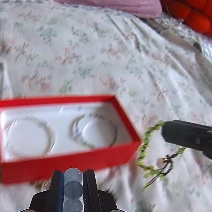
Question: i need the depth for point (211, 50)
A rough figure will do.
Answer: 64 centimetres

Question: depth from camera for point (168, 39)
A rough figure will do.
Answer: 67 centimetres

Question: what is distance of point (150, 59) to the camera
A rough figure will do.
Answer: 52 centimetres

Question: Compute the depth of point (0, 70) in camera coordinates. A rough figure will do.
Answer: 32 centimetres

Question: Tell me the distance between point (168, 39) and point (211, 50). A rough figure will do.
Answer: 17 centimetres

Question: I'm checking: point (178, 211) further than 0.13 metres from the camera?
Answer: yes

